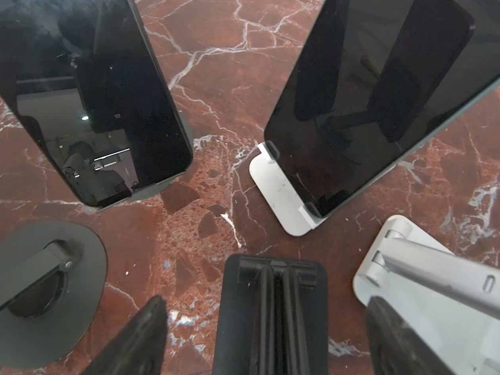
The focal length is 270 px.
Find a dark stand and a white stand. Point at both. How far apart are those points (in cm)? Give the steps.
Dark stand: pixel (271, 346), depth ≈ 12.0 cm
White stand: pixel (297, 222), depth ≈ 19.5 cm
Gap in the image plane ≈ 4.0 cm
Depth gap = 19.5 - 12.0 = 7.5 cm
Straight-line distance = √(gap in the image plane² + depth gap²) = √(4.0² + 7.5²) = 8.5 cm
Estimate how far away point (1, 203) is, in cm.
20.0
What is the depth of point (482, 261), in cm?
19.6
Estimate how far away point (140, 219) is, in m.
0.199
